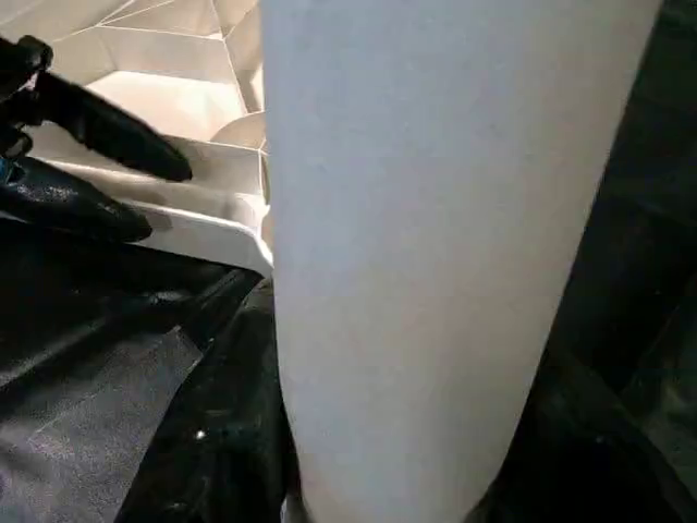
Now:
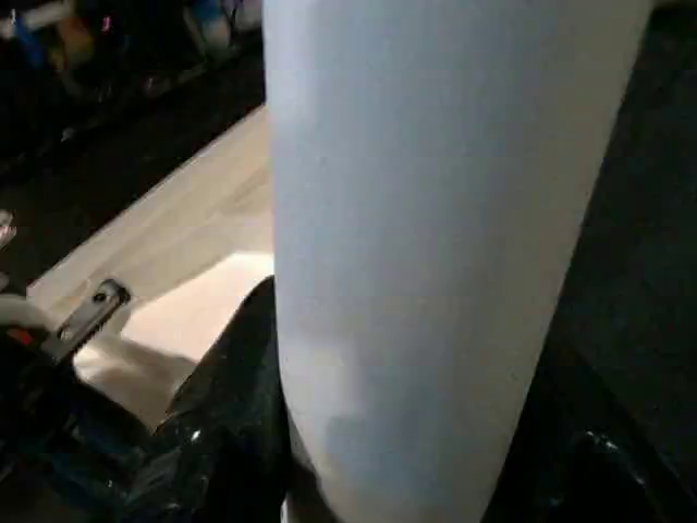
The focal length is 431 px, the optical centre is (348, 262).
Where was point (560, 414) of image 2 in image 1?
on the gripper
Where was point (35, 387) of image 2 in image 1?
out of view
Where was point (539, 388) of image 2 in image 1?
on the gripper
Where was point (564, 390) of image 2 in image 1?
on the gripper
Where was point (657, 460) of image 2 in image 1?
on the gripper
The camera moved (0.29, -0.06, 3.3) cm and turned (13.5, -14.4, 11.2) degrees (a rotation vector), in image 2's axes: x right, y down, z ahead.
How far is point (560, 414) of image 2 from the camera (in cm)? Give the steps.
Match in image 1: it moves with the camera, so can't triangulate
Depth by eye ≈ 6.2 cm
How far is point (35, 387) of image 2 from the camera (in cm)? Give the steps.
Match in image 1: out of view, so can't triangulate
Depth by eye ≈ 18.8 cm
